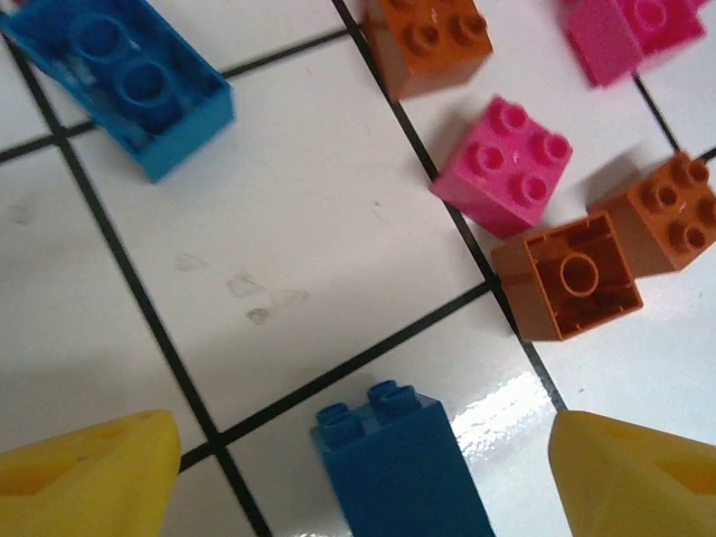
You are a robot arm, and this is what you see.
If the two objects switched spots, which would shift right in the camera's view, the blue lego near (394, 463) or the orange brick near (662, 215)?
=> The blue lego.
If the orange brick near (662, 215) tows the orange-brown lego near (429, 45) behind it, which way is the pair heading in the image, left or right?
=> Right.
